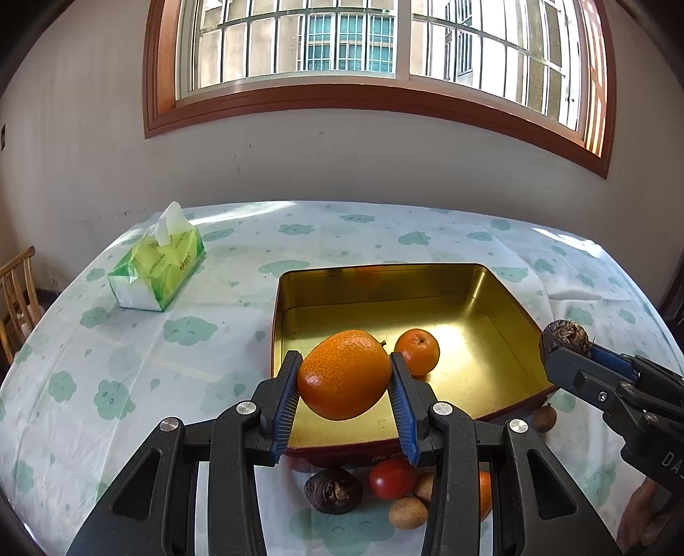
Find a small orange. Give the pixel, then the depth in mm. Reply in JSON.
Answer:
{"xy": [417, 352], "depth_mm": 206}

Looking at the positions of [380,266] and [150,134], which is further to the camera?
[150,134]

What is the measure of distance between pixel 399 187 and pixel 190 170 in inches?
23.65

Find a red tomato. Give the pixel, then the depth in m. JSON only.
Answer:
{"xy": [392, 478], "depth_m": 0.127}

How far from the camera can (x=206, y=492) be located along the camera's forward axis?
0.125 m

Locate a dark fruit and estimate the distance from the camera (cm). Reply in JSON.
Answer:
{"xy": [564, 338], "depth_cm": 9.9}

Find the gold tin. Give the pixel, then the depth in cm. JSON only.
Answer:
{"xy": [509, 295], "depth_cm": 23.8}

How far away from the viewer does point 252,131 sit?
0.561m

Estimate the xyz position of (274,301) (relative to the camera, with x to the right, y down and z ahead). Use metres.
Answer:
(-0.079, 0.013, 0.293)

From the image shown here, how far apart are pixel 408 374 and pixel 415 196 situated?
2.099ft

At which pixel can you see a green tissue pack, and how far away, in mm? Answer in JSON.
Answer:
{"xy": [158, 267], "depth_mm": 261}

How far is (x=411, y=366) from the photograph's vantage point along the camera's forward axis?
0.208 metres

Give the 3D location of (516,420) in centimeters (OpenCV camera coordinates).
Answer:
(5.6, 4.3, 6.5)

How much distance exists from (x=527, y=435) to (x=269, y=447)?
79 millimetres

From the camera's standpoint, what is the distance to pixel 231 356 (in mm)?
227

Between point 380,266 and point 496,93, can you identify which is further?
point 496,93

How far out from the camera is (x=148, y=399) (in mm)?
175

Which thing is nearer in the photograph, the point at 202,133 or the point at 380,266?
the point at 380,266

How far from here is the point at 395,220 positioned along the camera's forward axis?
494 millimetres

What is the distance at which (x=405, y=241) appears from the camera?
42.5 cm

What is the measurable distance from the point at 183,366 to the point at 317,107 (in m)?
0.606

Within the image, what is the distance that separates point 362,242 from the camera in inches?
16.32
